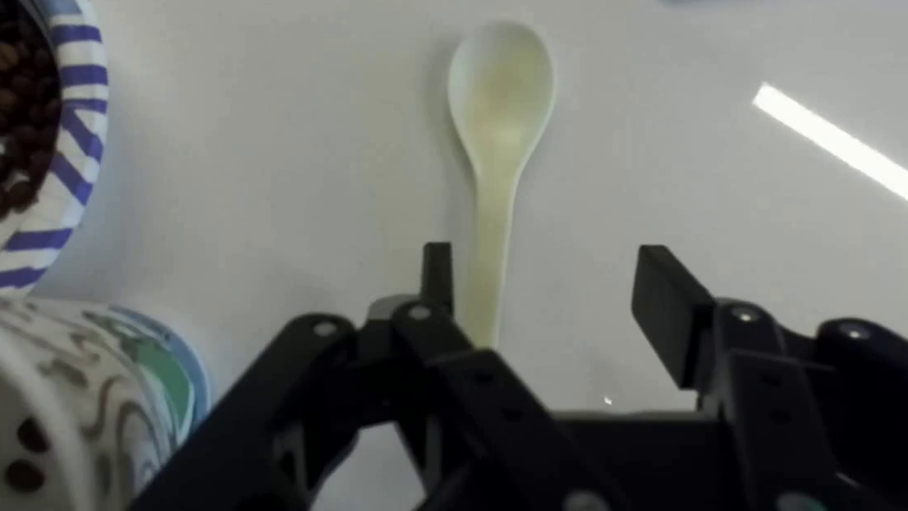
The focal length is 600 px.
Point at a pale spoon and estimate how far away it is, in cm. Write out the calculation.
Position in the image: (495, 174)
Opposite edges: (500, 23), (500, 296)
Span in the image = 296 - 23 = 273 px
Real span ≈ 9.4 cm
Depth = focal length * real span / span in the image = 600 * 9.4 / 273 = 20.7 cm
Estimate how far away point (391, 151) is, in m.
0.204
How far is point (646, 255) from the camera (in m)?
0.158
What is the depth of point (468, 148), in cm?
20.6
